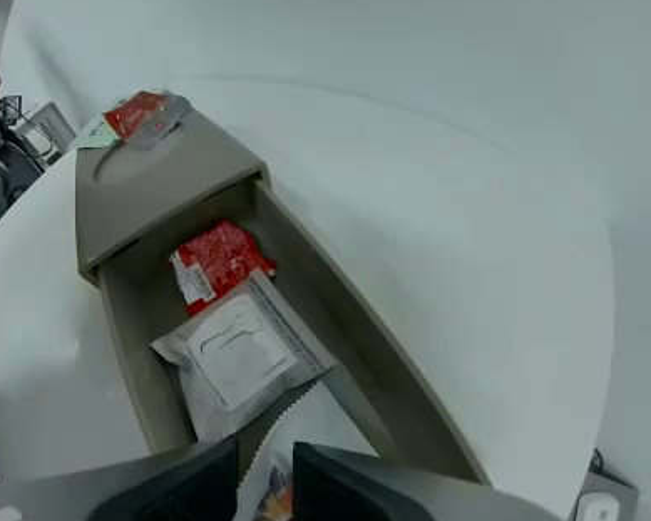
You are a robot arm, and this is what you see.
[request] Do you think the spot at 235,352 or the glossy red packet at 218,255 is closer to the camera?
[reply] The spot at 235,352.
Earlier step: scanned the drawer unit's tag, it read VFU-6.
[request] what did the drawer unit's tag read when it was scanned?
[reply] The tag read VFU-6.
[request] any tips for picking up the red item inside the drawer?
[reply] Pinch it gently by an edge, since the wrapper looks soft and crinkly.
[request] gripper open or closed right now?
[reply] Open, fingers apart
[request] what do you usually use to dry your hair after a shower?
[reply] A towel or hair dryer
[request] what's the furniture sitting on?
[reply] A glossy white tabletop
